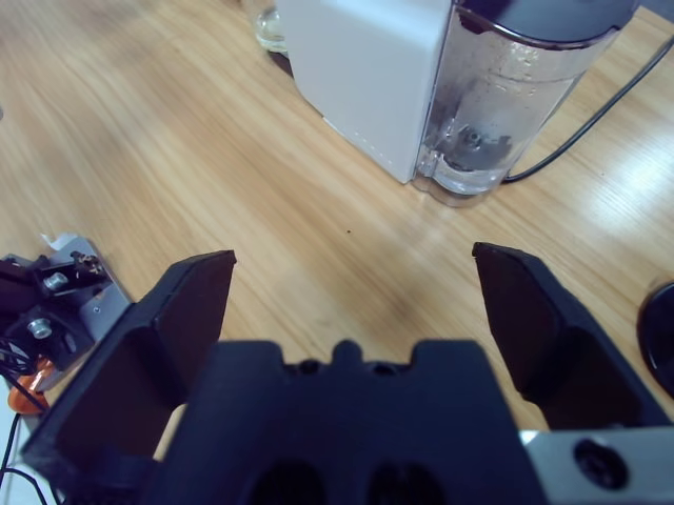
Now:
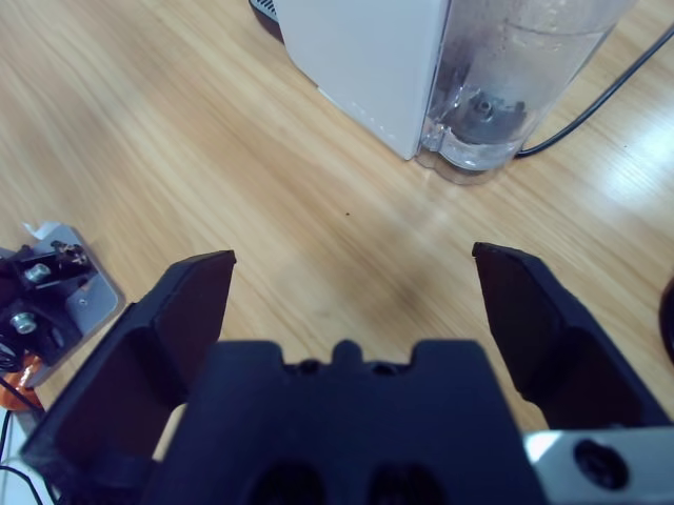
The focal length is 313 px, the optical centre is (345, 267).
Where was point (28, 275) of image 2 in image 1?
[47, 283]
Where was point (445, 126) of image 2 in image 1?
[439, 154]
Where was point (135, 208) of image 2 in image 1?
[149, 223]
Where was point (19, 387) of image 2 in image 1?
[30, 391]
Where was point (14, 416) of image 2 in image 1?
[22, 419]
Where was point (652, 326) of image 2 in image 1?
[631, 339]
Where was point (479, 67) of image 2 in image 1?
[467, 106]
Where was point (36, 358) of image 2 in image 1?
[48, 362]
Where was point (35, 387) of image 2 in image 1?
[45, 391]
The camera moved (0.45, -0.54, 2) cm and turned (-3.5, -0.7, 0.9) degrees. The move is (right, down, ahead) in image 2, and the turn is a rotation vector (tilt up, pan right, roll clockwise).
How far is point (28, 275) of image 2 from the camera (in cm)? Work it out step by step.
In image 1: (47, 283)
Lens distortion: too large to triangulate
Estimated depth ≈ 24.6 cm
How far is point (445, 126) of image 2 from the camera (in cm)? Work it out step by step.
In image 1: (439, 154)
Lens distortion: small
Without the rotation = (439, 154) rotated by (3.5, 0.7, -0.9) degrees = (444, 130)
Parallax in y = 130 - 126 = 4 px, too small to triangulate
Estimated depth ≈ 23.3 cm
